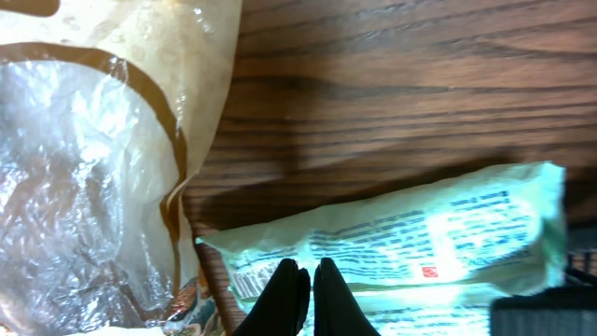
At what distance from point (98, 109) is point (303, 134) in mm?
64

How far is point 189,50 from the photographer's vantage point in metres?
0.084

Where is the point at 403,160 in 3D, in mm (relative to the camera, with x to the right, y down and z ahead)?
(39, -3, 114)

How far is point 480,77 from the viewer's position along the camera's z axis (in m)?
0.103

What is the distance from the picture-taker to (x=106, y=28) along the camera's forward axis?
0.077 meters

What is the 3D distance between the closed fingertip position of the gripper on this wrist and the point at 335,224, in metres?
0.024

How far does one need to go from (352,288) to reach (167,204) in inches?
2.87

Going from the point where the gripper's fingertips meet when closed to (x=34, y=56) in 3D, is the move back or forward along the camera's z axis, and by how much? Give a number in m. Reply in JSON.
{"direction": "back", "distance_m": 0.017}

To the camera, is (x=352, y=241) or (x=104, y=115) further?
(x=352, y=241)

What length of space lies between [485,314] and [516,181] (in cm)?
5.0

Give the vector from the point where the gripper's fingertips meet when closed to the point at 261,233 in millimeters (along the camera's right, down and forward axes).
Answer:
(-14, -9, 19)

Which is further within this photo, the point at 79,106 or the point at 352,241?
the point at 352,241

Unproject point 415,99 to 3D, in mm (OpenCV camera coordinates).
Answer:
(40, -24, 106)

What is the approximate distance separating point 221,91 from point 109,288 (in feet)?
0.246

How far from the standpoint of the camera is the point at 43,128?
83mm

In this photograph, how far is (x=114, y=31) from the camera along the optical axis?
0.078 m

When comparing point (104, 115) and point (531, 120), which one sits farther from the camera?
point (531, 120)

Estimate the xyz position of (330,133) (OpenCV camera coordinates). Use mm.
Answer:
(11, -13, 111)

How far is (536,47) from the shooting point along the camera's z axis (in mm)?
99

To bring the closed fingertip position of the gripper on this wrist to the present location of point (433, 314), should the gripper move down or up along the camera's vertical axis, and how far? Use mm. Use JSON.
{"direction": "down", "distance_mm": 21}

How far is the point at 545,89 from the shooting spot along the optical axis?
0.104 metres

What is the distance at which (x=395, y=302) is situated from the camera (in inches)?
4.50

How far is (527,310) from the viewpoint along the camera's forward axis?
0.272 ft

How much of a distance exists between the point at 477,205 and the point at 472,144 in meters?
0.027

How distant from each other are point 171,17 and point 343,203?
82 millimetres
